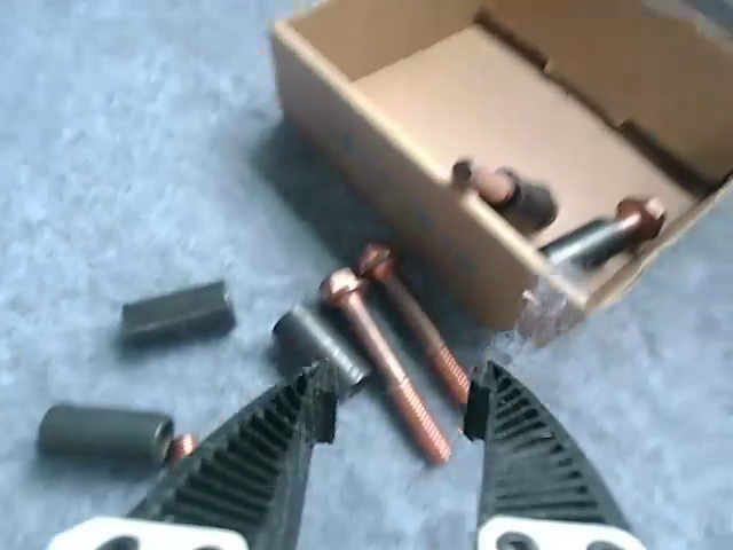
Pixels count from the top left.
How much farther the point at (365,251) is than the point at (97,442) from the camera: 4.2 cm.
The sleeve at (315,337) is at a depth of 17.0 cm.
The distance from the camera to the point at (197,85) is 24.0 cm.
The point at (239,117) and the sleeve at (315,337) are 11.9 cm apart.
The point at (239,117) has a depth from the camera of 23.3 cm.
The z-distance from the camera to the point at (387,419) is 17.5 cm.
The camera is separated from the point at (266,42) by 25.9 cm.
